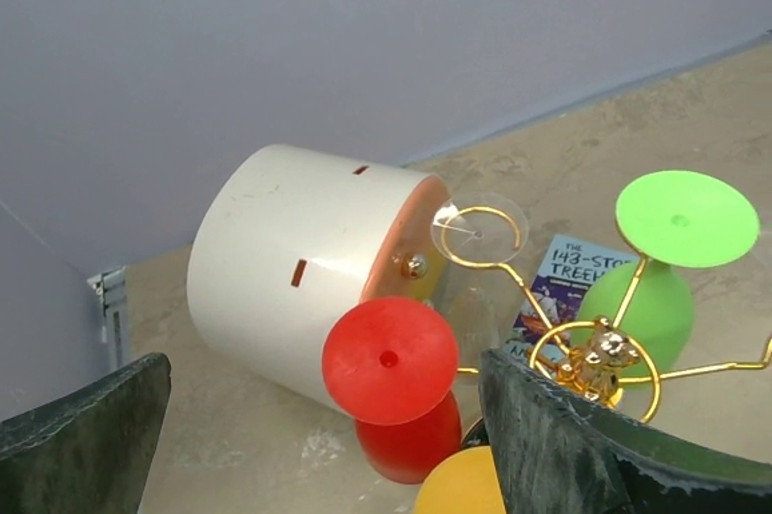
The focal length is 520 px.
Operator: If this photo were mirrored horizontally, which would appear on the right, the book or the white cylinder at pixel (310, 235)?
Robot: the white cylinder
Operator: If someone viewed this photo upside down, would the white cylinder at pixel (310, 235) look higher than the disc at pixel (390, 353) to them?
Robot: no
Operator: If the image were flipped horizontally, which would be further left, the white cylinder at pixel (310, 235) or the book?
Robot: the book
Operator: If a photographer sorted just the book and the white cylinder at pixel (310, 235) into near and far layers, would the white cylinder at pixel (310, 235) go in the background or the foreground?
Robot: the foreground
